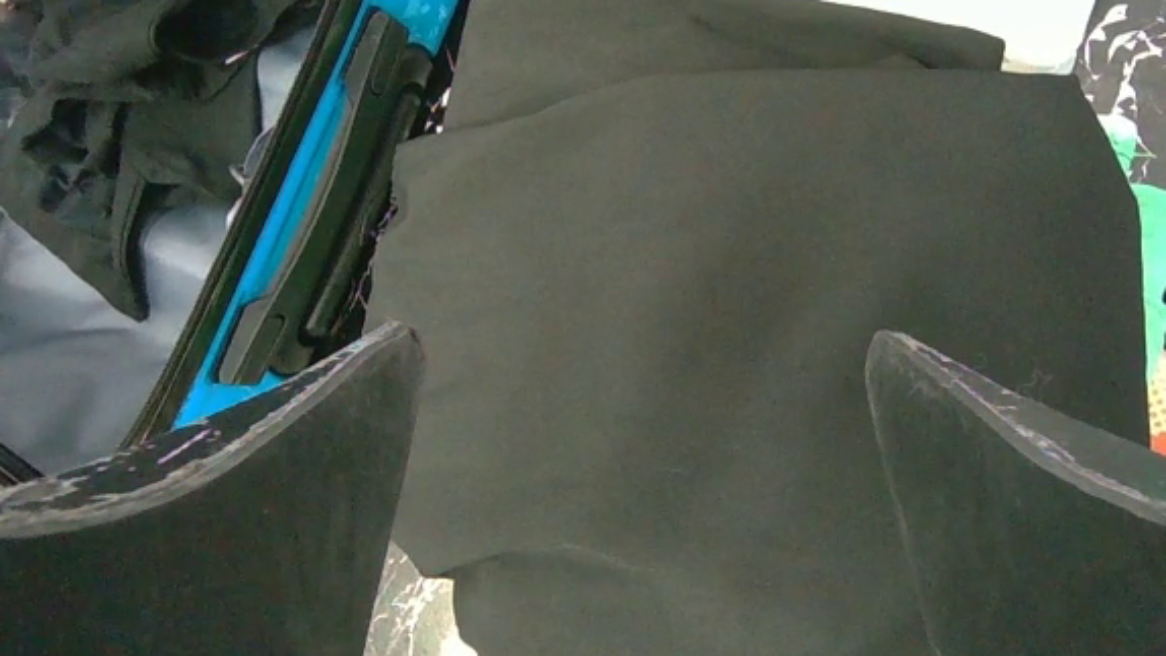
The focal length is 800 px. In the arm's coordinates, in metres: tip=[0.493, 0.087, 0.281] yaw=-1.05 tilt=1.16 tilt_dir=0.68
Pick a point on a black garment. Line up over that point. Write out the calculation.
Black garment: pixel (744, 325)
Going straight down, the gripper lands at: (740, 389)
Gap right in the picture ≈ 0.002 m
Gap up in the picture ≈ 0.017 m
Picture right, in the arm's axes = (cos(yaw), sin(yaw)) = (cos(-1.05), sin(-1.05)) = (0.498, -0.867)
Picture up, in the arm's axes = (-sin(yaw), cos(yaw)) = (0.867, 0.498)
Move = gap right × picture right + gap up × picture up = 0.002 × (0.498, -0.867) + 0.017 × (0.867, 0.498) = (0.016, 0.007) m
New position = tip + move = (0.493, 0.087) + (0.016, 0.007) = (0.509, 0.094) m
Length of the move = √(0.016² + 0.007²) = 0.017 m
Lined up before moving (within 0.02 m)? 0.017 < 0.02, so yes
